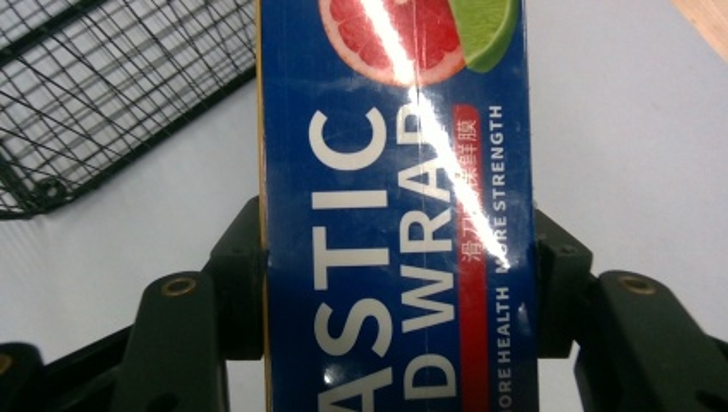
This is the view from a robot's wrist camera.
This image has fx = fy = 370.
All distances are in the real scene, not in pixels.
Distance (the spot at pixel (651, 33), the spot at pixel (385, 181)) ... 0.286 meters.
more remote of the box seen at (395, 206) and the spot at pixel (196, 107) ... The spot at pixel (196, 107).
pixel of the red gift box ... Not found.
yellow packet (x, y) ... No yellow packet in view.
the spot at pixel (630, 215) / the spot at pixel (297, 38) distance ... 0.243 meters.
